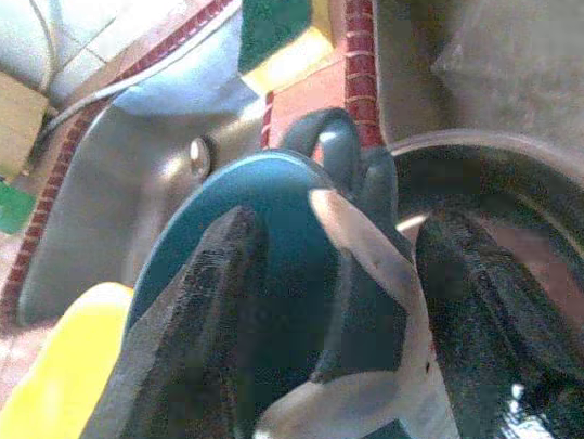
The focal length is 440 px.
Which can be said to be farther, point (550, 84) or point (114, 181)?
point (114, 181)

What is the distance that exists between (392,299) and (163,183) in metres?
0.63

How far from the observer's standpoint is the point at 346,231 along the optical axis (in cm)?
9.2

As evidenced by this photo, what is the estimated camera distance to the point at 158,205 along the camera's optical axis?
0.67m

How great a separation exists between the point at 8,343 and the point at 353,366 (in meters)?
0.48

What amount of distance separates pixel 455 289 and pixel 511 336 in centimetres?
1.7

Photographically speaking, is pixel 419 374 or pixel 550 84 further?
pixel 550 84

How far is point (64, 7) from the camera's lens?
0.58m

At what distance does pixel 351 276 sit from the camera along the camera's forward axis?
3.48 inches

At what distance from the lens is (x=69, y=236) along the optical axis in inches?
22.67

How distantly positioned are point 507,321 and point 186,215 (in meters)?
0.11

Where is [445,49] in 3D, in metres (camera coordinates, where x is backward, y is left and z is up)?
(-0.342, -0.124, 0.137)

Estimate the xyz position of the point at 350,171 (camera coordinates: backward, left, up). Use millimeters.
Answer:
(-128, -17, 14)

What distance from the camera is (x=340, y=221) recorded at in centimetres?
9.2

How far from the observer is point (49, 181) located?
0.59m

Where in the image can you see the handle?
[339,157]

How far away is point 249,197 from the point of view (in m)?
0.14

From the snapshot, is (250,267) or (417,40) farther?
(417,40)
